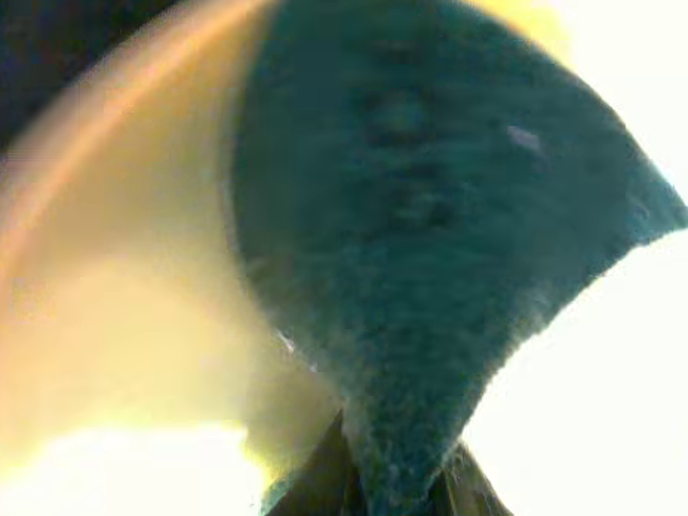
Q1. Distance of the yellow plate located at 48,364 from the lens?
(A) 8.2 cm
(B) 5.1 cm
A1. A

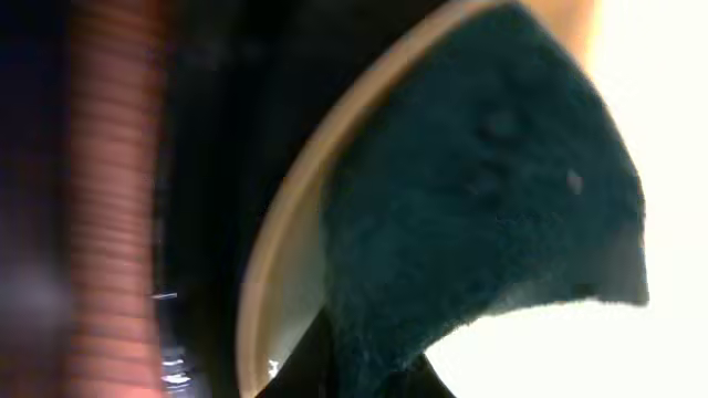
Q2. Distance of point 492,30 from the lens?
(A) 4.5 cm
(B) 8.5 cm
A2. B

